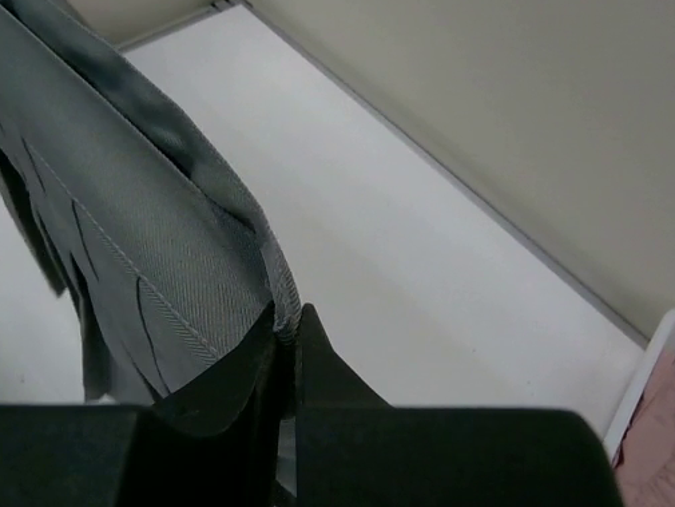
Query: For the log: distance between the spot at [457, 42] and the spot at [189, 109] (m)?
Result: About 0.407 meters.
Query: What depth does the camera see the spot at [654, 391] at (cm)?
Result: About 58.3 centimeters.
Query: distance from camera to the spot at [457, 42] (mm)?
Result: About 689 millimeters.
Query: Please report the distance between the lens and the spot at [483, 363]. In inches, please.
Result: About 26.3 inches.
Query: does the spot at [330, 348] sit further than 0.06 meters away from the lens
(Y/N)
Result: Y.
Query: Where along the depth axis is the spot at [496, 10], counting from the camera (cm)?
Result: About 62.5 centimeters.
